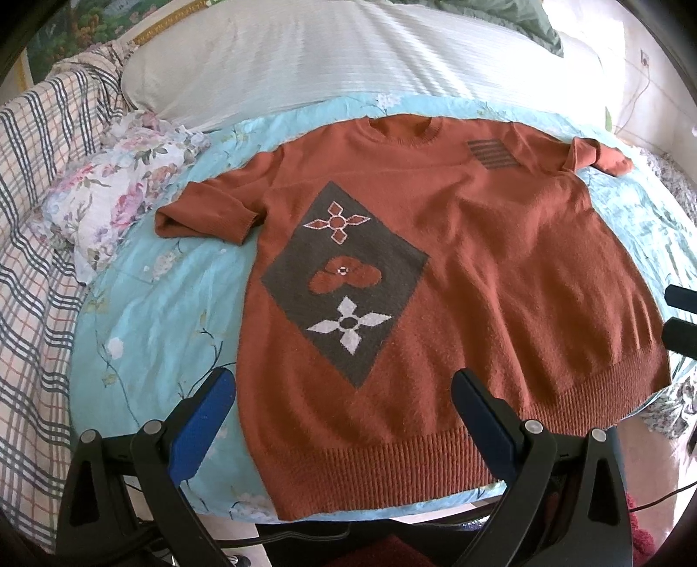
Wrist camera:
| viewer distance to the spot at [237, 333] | 252 mm |
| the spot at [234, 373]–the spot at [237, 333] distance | 43 mm |
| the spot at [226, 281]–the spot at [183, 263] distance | 95 mm |
